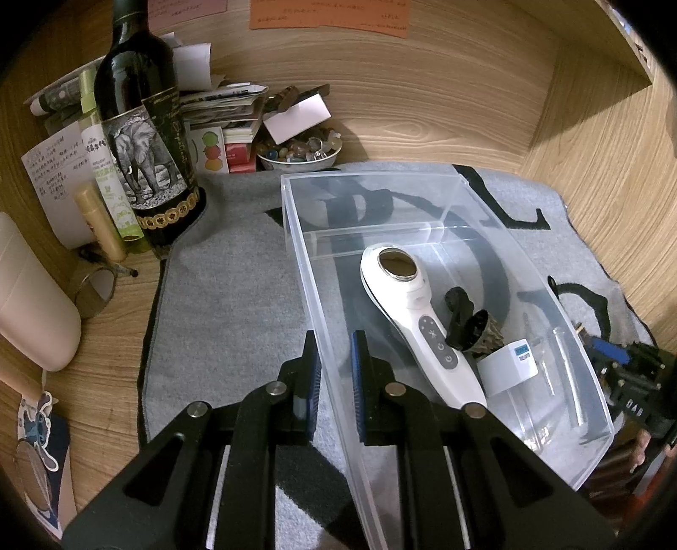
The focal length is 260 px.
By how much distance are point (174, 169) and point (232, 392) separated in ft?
0.573

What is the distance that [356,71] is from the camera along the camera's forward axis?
0.275m

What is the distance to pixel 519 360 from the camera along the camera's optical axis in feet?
0.446

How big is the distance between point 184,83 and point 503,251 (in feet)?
1.049

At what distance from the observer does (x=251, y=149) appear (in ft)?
0.825

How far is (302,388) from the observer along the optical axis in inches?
3.12

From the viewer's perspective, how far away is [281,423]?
6.6cm

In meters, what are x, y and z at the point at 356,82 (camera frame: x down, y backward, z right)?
(-0.264, -0.288, 0.024)

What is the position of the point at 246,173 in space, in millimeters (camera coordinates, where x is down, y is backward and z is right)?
(-110, -256, -100)

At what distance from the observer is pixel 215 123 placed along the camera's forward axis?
0.202 metres

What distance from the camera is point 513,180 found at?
0.358m

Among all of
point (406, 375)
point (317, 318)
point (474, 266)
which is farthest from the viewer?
point (474, 266)

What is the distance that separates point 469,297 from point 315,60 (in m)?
0.338

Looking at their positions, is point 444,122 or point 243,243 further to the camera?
point 444,122

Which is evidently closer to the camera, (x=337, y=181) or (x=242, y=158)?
(x=337, y=181)

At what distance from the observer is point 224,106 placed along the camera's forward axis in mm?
189

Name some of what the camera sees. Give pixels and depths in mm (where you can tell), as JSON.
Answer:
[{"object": "small white box", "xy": [510, 364], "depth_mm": 138}, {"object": "beige cup", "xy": [30, 305]}, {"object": "clear plastic bin", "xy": [296, 237]}, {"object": "wine bottle", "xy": [144, 127], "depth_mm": 123}]

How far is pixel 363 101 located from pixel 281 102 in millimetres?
144
